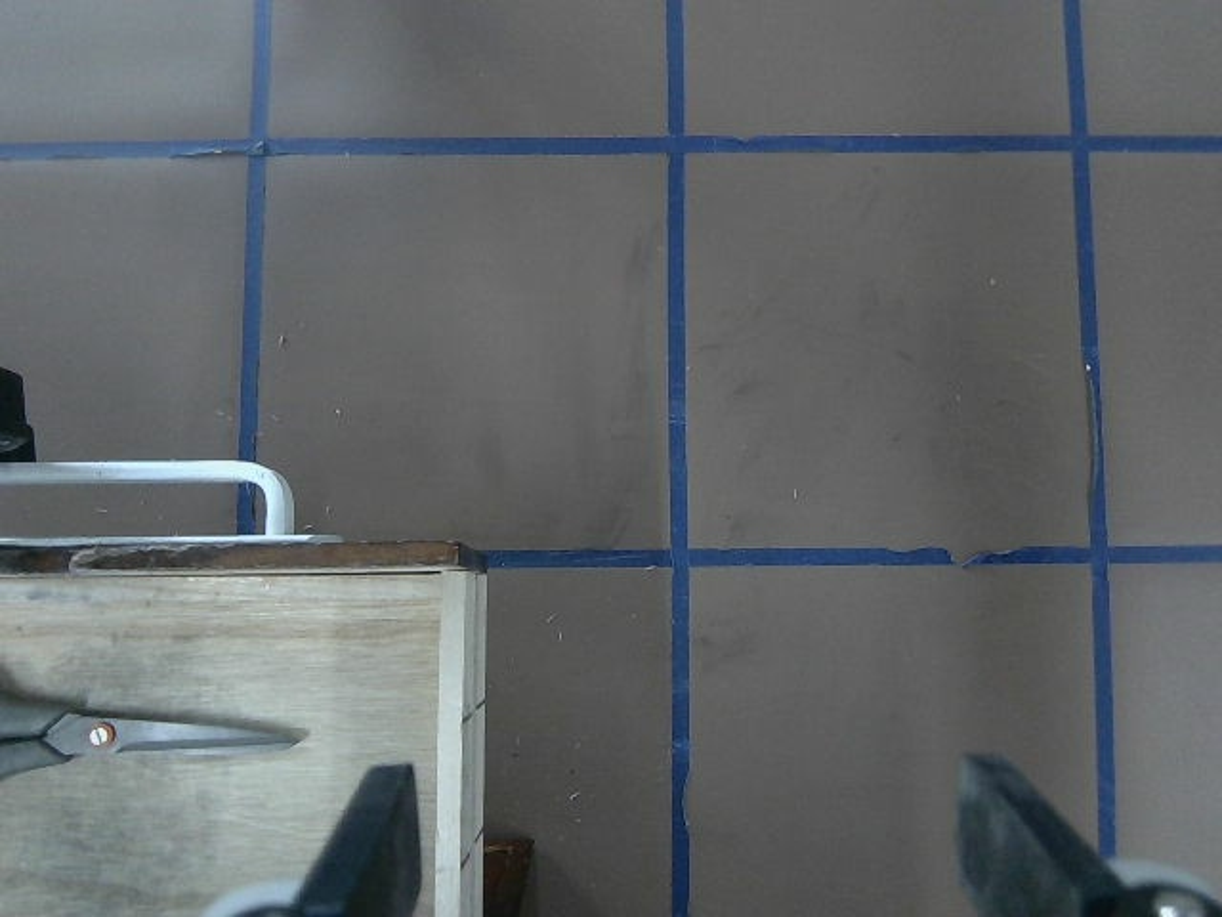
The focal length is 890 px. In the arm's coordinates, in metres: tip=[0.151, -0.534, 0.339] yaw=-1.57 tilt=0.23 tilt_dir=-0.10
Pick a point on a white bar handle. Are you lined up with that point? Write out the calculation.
White bar handle: at (20, 472)
Going straight down, the gripper lands at: (630, 643)
Offset right in the image: about -0.247 m
Offset up in the image: about 0.083 m
Image right, in the arm's axes = (cos(yaw), sin(yaw)) = (cos(-1.57), sin(-1.57)) = (0.001, -1.000)
Image up, in the arm's axes = (-sin(yaw), cos(yaw)) = (1.000, 0.001)
Move = offset right * image right + offset up * image up = -0.247 * (0.001, -1.000) + 0.083 * (1.000, 0.001) = (0.083, 0.247) m
Target = tip + move = (0.151, -0.534) + (0.083, 0.247) = (0.234, -0.287) m
Distance to move = sqrt(0.083^2 + 0.247^2) = 0.261 m
Lined up (within 0.02 m)? 0.261 >= 0.02, so no
